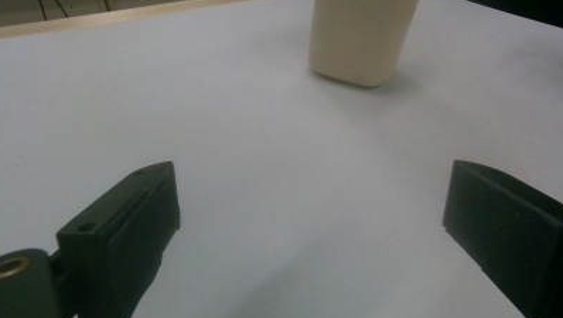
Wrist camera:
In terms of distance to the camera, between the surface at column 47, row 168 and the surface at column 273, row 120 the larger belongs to the surface at column 273, row 120.
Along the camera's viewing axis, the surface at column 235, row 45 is 13.3 inches out.
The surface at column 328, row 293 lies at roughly 5.9 inches from the camera.
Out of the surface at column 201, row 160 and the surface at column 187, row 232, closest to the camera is the surface at column 187, row 232.
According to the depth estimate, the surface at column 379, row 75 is 10.8 inches from the camera.
